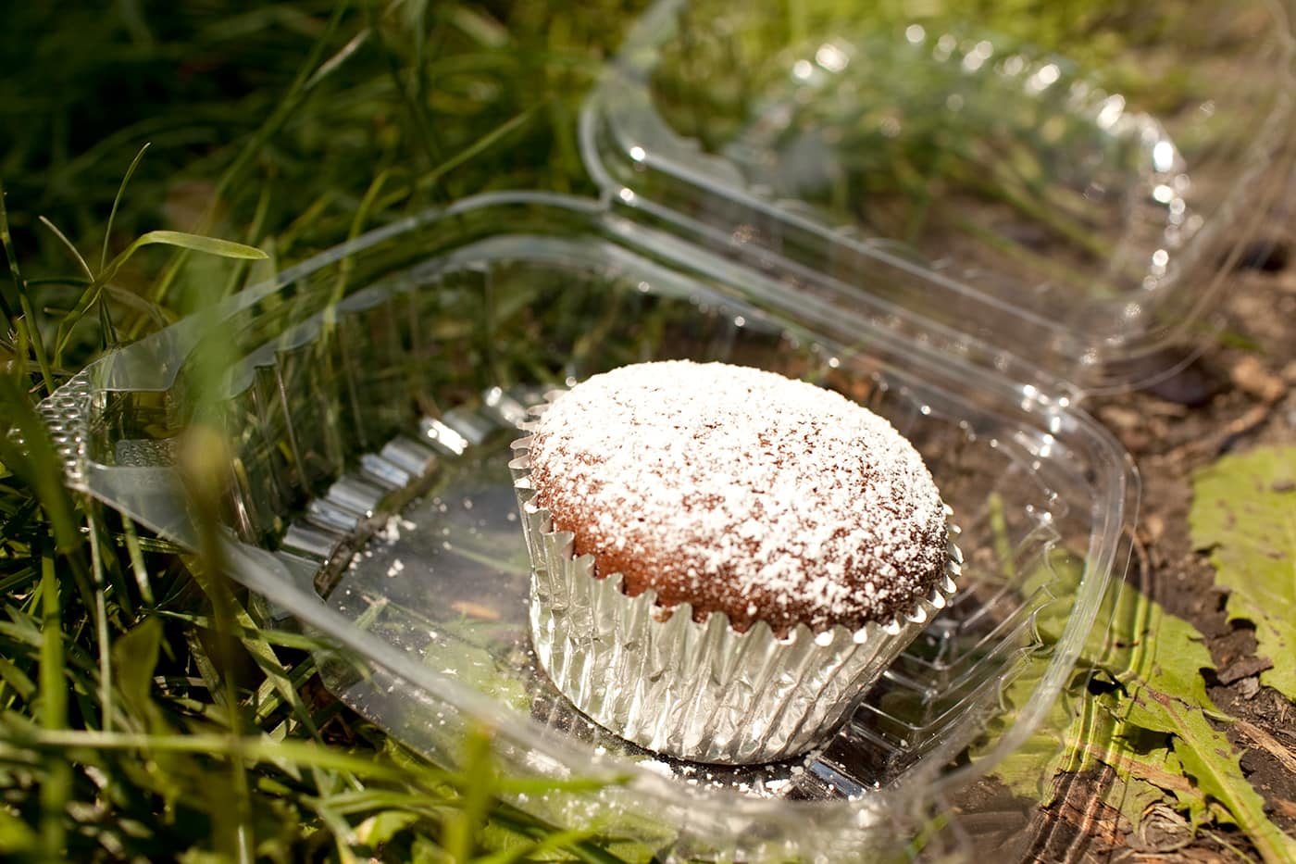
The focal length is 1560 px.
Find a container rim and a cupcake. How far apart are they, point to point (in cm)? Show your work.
Container rim: pixel (311, 611), depth ≈ 21.8 cm
Cupcake: pixel (725, 556), depth ≈ 22.6 cm
Gap in the image plane ≈ 5.9 cm
Depth gap = 22.6 − 21.8 = 0.8 cm
Total distance = √(gap in the image plane² + depth gap²) = √(5.9² + 0.8²) = 6.0 cm
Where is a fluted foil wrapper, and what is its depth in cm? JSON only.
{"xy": [696, 659], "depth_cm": 23.3}
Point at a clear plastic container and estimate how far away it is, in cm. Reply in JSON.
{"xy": [467, 536], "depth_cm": 28.5}
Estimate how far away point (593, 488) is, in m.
0.237
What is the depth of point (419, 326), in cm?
30.7
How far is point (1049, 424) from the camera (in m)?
0.293
